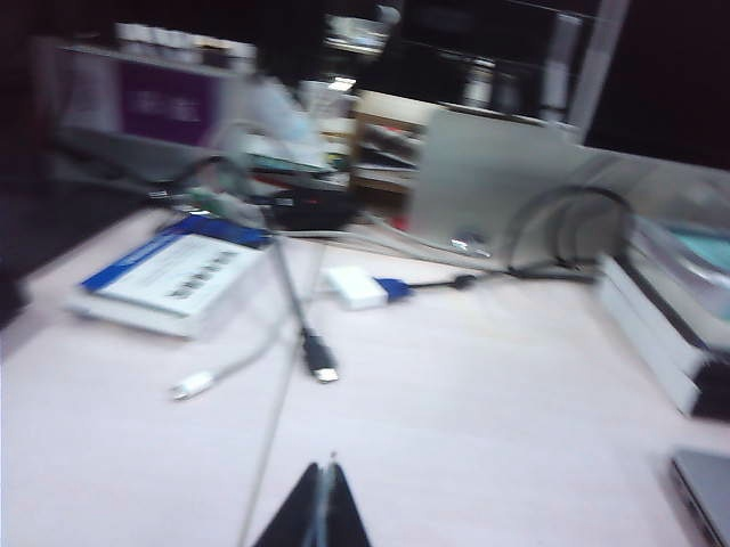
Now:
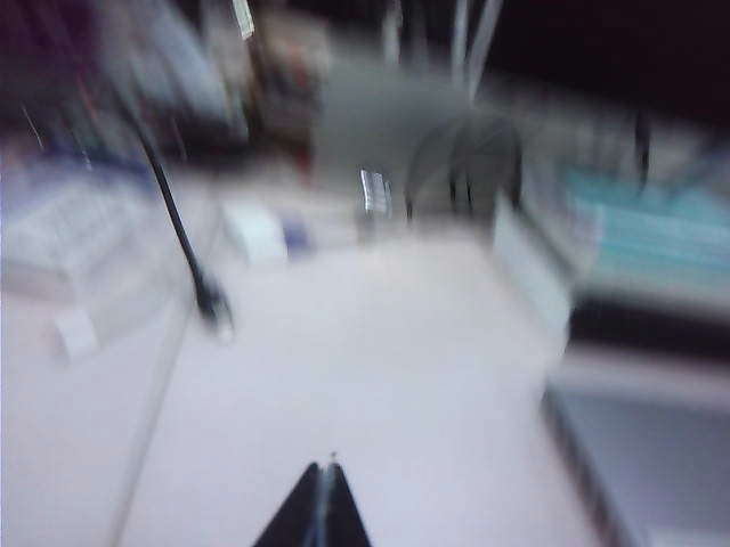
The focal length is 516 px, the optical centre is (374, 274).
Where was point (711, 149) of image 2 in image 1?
out of view
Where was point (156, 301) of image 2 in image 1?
[265, 349]
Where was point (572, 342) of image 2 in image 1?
[698, 413]
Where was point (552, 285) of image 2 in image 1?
[671, 349]
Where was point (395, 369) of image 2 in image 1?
[498, 431]
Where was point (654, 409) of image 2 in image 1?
out of view
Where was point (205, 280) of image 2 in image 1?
[310, 332]
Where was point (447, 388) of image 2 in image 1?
[556, 455]
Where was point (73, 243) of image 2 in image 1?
[196, 293]
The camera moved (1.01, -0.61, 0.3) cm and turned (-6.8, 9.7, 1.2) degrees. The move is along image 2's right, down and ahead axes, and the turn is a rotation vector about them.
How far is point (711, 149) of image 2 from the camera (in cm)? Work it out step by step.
Same point in image 1: out of view, so can't triangulate
Depth by eye ≈ 56.2 cm
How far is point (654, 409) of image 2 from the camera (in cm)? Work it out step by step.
Same point in image 1: out of view, so can't triangulate
Depth by eye ≈ 38.3 cm
